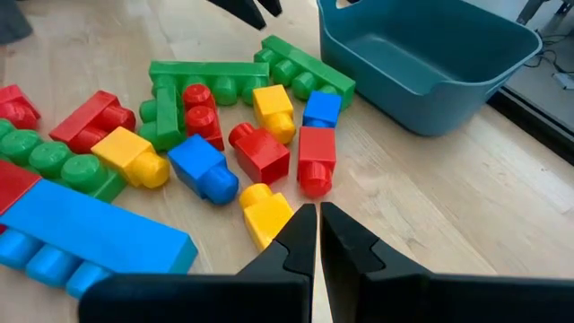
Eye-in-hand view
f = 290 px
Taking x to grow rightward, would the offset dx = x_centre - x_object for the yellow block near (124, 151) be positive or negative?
Positive
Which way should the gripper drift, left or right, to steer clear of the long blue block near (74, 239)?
Right
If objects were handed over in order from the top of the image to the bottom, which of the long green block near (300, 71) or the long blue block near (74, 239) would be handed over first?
The long green block
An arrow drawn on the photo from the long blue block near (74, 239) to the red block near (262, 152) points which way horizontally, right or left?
Right
